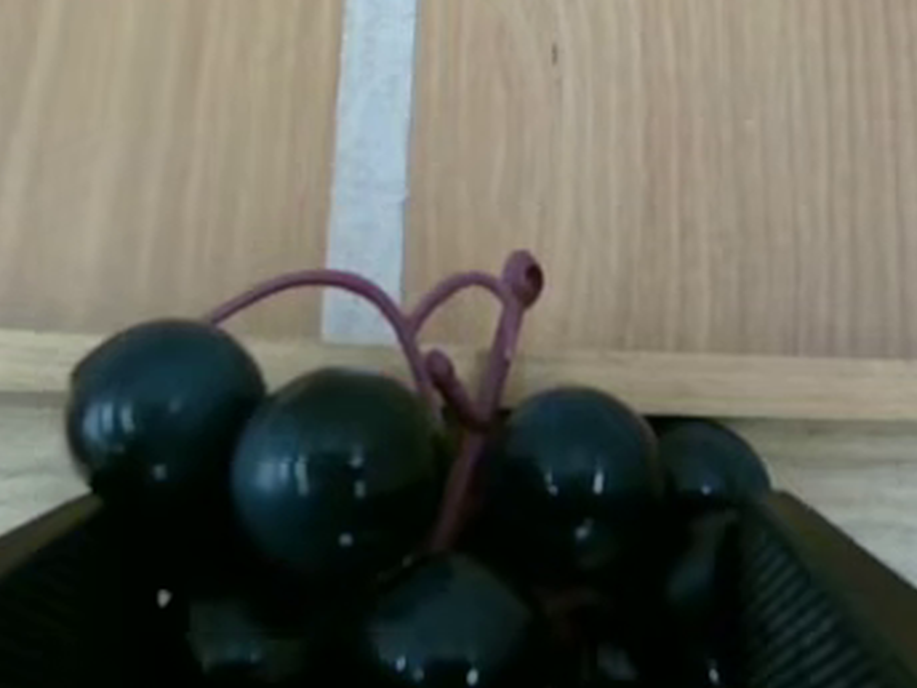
Q: Tell me if the grape at <411, 529> is wider than 0.05 m. Answer yes or no.
A: no
Q: For this image, determine the depth of the grape at <411, 529>. (in m) Number only.
A: 0.099
